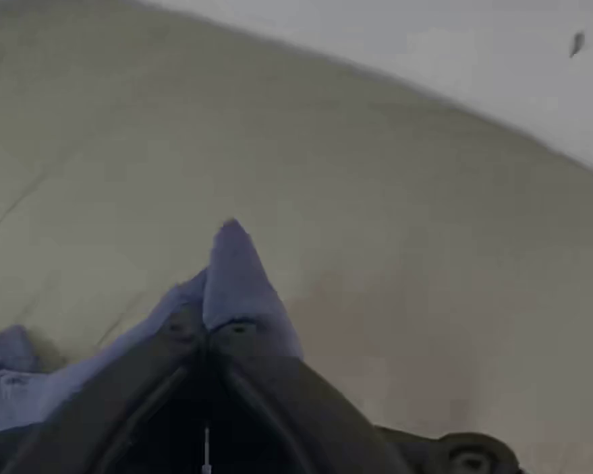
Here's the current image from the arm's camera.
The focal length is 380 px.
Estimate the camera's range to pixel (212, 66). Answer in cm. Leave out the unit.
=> 63.7
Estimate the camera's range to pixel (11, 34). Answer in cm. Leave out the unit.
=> 63.9
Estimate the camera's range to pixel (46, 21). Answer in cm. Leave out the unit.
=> 69.4
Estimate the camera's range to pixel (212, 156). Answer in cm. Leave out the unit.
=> 49.0
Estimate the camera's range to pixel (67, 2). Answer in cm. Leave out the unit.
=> 78.5
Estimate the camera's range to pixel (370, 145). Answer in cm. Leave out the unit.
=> 55.1
